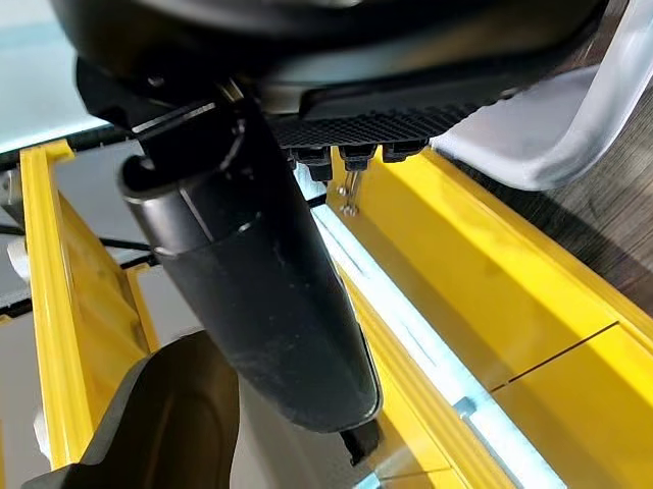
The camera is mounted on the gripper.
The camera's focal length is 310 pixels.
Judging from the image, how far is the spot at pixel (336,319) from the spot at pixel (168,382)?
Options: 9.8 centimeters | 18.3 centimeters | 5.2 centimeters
5.2 centimeters
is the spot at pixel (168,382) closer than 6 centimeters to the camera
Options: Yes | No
No
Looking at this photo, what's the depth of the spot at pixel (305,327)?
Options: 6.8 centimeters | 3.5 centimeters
6.8 centimeters
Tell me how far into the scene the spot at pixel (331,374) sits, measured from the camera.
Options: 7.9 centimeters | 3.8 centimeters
7.9 centimeters
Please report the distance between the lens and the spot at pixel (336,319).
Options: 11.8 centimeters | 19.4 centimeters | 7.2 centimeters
7.2 centimeters
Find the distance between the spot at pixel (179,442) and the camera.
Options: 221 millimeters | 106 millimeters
106 millimeters
